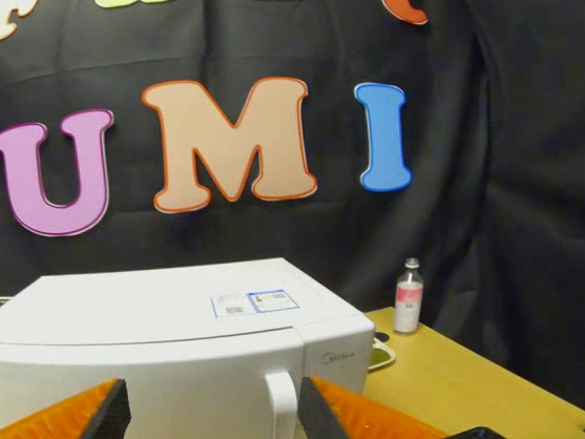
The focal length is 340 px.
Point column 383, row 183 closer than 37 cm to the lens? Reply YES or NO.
NO
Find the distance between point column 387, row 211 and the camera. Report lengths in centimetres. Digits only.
82.3
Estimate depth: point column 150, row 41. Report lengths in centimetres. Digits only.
63.7
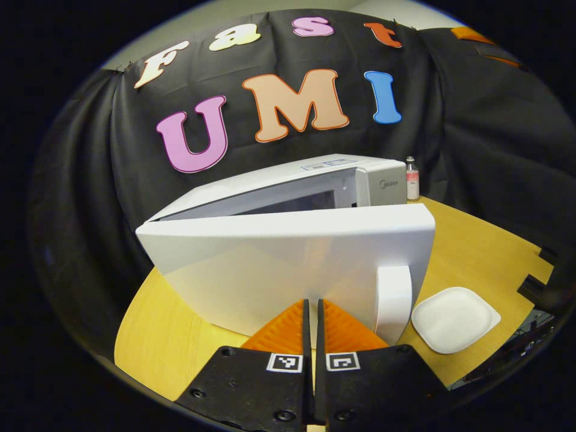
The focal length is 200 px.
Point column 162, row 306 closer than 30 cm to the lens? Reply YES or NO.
NO
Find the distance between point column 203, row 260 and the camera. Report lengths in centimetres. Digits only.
16.1
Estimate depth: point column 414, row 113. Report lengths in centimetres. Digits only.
60.5
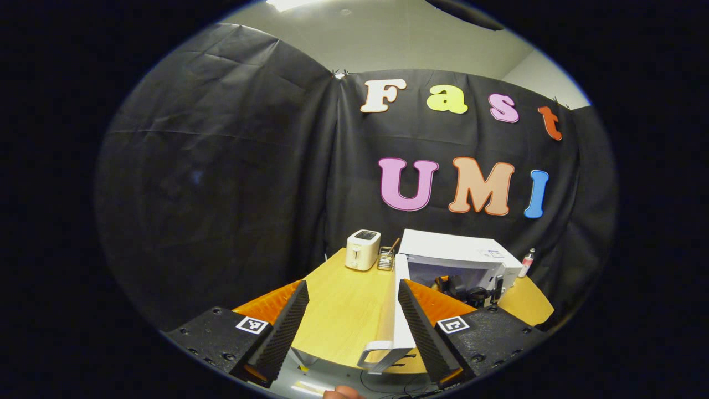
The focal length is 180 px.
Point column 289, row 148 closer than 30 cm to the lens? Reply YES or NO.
NO
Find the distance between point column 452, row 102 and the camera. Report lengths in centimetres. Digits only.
74.5
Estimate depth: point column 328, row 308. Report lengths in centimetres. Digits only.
47.6
